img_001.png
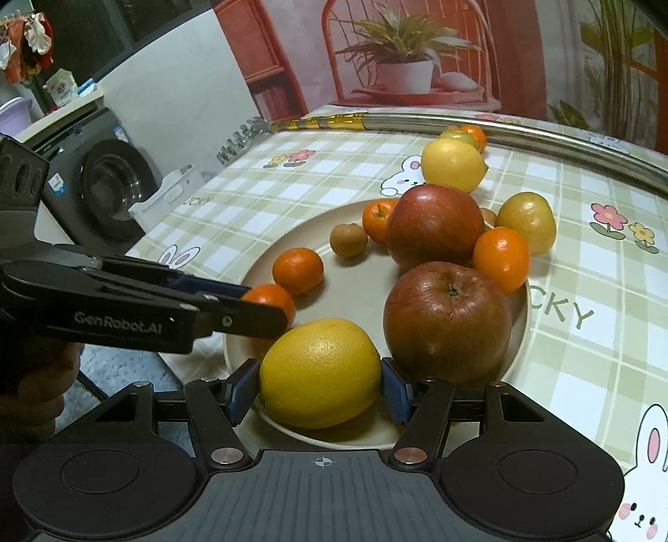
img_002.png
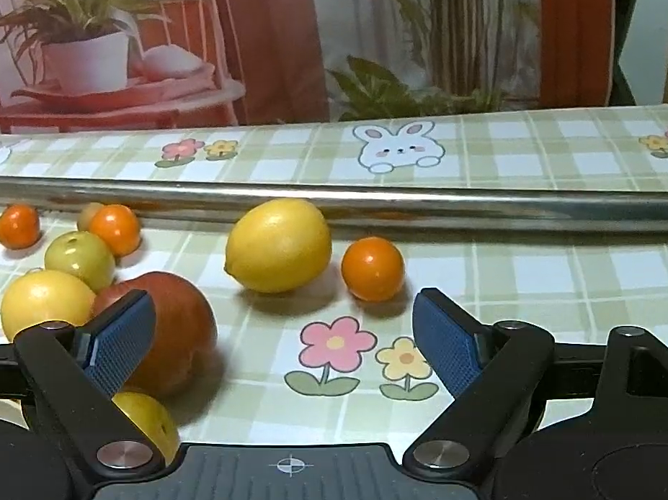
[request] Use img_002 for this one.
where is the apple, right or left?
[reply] left
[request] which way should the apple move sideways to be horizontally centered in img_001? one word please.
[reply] left
